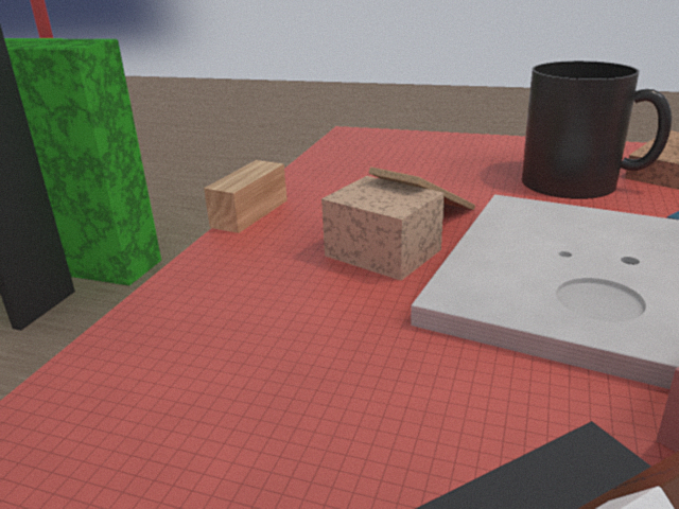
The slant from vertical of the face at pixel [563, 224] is 90 deg.
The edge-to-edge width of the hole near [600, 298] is 1.9 inches.
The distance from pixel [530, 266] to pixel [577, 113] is 6.7 inches.
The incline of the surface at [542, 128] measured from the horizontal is 89 deg.
